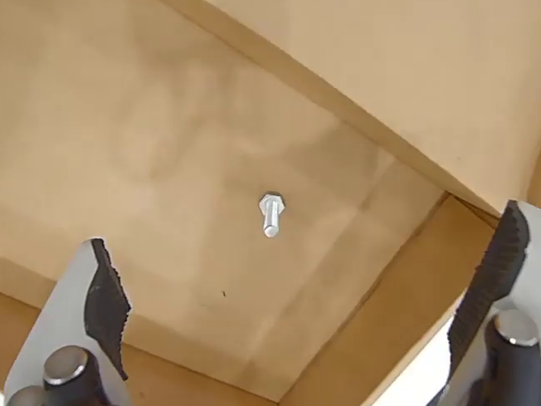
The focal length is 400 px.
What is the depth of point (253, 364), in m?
0.287
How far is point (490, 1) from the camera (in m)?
0.184
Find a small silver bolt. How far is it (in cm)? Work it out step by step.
Location: (269, 212)
Edges: (272, 192), (272, 237)
Span in the image = 237 − 192 = 45 px
Actual span ≈ 2.7 cm
Depth = focal length × actual span / span in the image = 400 × 2.7 / 45 = 24.0 cm
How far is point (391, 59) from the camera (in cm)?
15.8
